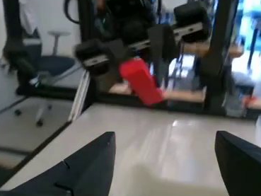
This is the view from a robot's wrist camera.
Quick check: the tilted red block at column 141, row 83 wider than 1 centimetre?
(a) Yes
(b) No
(a)
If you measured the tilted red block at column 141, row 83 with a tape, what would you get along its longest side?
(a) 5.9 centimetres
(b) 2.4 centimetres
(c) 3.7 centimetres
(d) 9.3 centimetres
(a)
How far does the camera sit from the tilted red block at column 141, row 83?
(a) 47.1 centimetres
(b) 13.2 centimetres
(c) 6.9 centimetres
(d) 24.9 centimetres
(d)
